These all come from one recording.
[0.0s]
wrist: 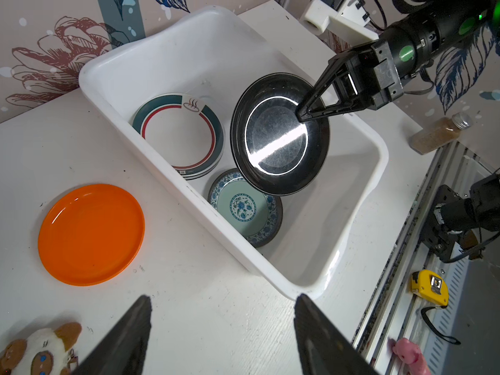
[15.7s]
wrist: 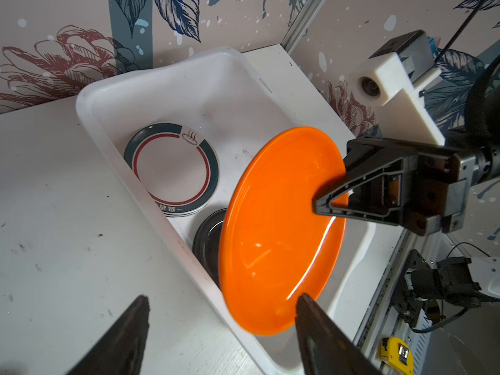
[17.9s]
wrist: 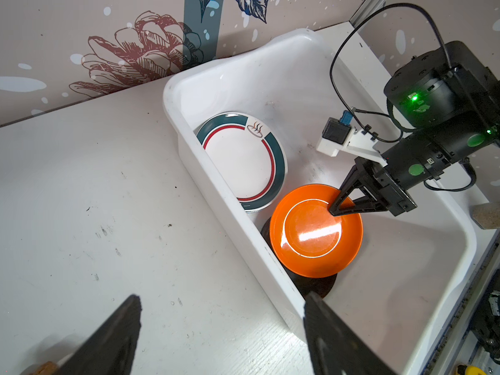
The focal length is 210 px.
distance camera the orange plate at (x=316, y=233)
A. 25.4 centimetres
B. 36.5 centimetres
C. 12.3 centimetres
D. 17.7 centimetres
B

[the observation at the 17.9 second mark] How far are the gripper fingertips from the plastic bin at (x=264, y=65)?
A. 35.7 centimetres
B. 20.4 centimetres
A

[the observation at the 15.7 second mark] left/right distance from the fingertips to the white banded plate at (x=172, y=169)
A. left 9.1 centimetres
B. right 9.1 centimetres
A

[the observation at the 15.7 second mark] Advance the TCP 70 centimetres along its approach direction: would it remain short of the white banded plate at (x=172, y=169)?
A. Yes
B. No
B

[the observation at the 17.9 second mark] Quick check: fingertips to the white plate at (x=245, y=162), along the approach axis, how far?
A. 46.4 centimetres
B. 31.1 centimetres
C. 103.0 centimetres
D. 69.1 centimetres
B

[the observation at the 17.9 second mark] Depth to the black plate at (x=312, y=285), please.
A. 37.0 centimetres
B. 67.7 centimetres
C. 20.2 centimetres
A

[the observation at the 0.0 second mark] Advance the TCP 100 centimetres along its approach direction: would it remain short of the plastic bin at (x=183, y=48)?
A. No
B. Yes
A

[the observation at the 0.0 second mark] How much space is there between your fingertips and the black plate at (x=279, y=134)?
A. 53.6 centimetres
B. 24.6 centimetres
B

